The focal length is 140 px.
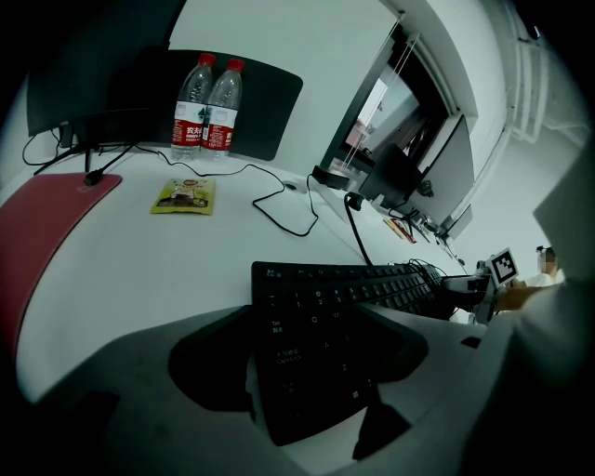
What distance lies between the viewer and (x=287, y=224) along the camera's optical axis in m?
0.206

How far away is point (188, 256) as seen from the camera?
10.9cm

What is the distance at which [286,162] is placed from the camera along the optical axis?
561mm

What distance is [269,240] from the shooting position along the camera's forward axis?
169mm

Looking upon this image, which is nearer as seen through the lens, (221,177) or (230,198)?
(230,198)

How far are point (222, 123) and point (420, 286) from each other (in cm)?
43.9

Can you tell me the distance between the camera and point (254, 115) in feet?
0.852

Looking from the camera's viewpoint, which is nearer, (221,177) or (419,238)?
(221,177)

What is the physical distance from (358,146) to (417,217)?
594mm

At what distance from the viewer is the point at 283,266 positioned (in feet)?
0.386

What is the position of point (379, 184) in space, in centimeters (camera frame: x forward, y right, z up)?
(50.4, 32.4, 21.6)

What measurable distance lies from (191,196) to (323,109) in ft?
1.907

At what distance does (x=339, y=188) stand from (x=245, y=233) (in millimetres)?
288

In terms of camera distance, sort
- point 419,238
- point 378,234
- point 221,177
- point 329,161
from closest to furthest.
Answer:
1. point 221,177
2. point 378,234
3. point 419,238
4. point 329,161

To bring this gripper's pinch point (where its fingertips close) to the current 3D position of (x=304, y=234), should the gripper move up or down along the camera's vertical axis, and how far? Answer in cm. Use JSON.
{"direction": "up", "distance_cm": 5.8}

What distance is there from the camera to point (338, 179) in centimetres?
33.1

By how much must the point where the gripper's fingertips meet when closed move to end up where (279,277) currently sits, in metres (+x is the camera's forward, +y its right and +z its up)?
(0.001, -0.024, 0.021)

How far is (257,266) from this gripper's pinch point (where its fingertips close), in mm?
52

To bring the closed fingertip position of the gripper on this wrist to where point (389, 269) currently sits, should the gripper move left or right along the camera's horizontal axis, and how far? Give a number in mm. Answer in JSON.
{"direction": "right", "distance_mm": 117}

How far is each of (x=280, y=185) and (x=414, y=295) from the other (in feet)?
1.026

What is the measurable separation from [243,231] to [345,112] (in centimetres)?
66.3

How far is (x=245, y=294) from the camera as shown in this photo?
112 mm

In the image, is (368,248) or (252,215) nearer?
(252,215)

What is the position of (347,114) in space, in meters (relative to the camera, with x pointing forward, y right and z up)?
(0.519, 0.225, 0.583)

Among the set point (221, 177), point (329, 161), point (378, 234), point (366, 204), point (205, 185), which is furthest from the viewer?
point (329, 161)

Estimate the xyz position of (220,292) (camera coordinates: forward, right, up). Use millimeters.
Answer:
(102, -65, -45)

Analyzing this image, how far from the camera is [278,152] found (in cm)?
51.6
